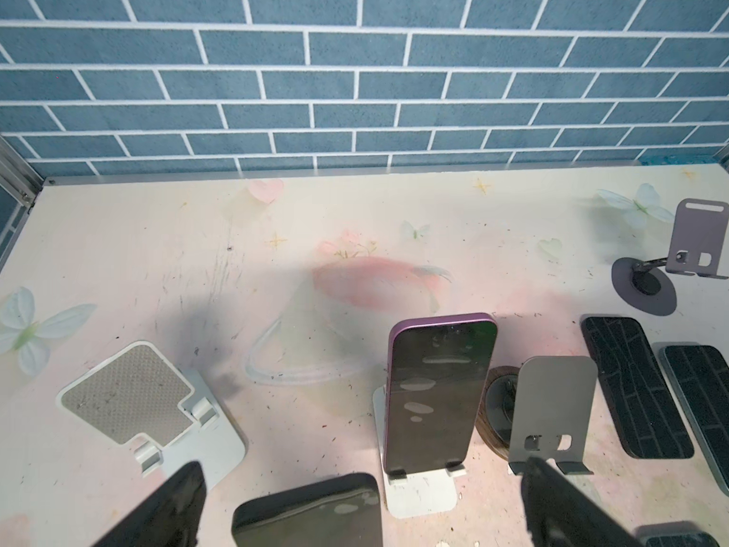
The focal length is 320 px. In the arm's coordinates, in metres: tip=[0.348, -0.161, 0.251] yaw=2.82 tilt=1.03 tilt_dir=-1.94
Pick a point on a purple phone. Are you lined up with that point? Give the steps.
Purple phone: pixel (438, 395)
Going straight down, the gripper lands at: (350, 476)
Offset right in the image ~ 0.063 m
Offset up in the image ~ 0.048 m
Image right, in the arm's axes = (cos(yaw), sin(yaw)) = (cos(2.82), sin(2.82)) = (-0.949, 0.316)
Image up, in the arm's axes = (-sin(yaw), cos(yaw)) = (-0.316, -0.949)
Move = offset right * image right + offset up * image up = 0.063 * (-0.949, 0.316) + 0.048 * (-0.316, -0.949) = (-0.075, -0.026) m
Goal = tip + move = (0.348, -0.161) + (-0.075, -0.026) = (0.273, -0.187) m
Distance to move = sqrt((-0.075)**2 + (-0.026)**2) = 0.079 m
Lined up (within 0.02 m)? 0.079 >= 0.02, so no
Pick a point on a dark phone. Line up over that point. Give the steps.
Dark phone: pixel (309, 513)
Going straight down, the gripper lands at: (350, 476)
Offset right in the image ~ -0.020 m
Offset up in the image ~ -0.014 m
Image right, in the arm's axes = (cos(yaw), sin(yaw)) = (cos(2.82), sin(2.82)) = (-0.949, 0.316)
Image up, in the arm's axes = (-sin(yaw), cos(yaw)) = (-0.316, -0.949)
Move = offset right * image right + offset up * image up = -0.020 * (-0.949, 0.316) + (-0.014) * (-0.316, -0.949) = (0.023, 0.007) m
Goal = tip + move = (0.348, -0.161) + (0.023, 0.007) = (0.371, -0.154) m
Distance to move = sqrt(0.023**2 + 0.007**2) = 0.024 m
Already lined up (within 0.02 m)? 0.024 >= 0.02, so no
